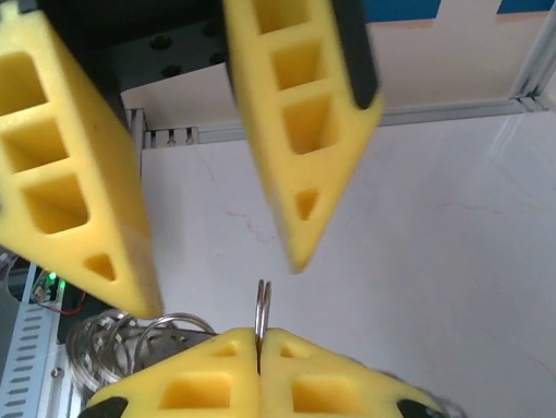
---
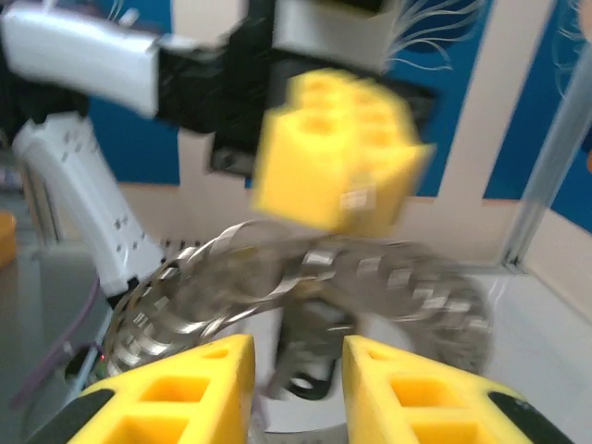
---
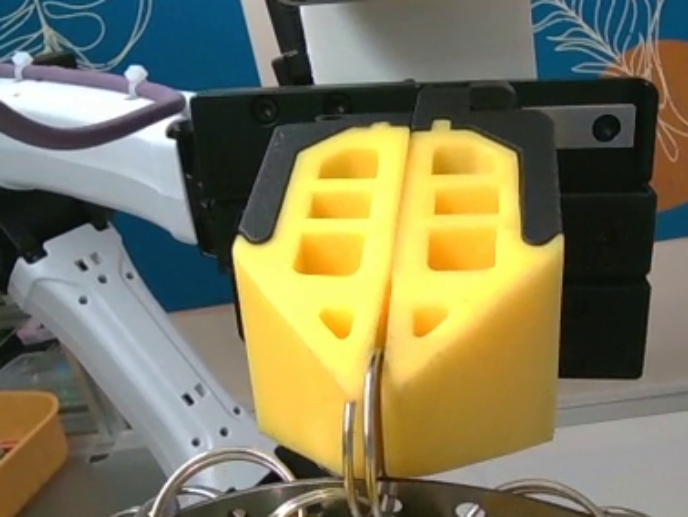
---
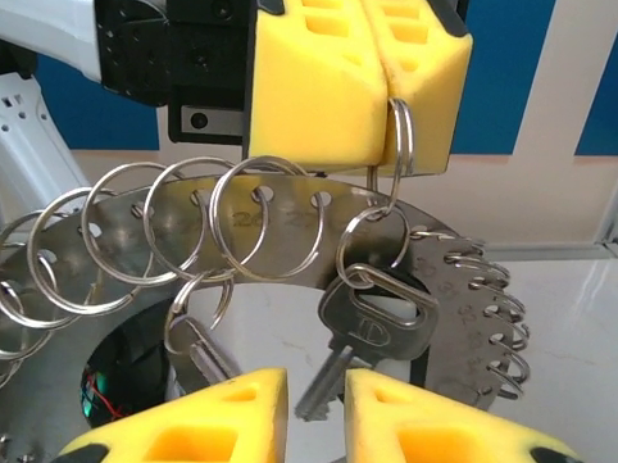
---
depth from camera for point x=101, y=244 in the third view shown Around 456 mm.
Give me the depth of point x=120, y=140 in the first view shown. Around 113 mm.
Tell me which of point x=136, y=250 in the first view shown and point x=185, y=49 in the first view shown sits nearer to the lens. Point x=136, y=250 in the first view shown.
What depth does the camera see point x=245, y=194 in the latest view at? Around 121 mm.
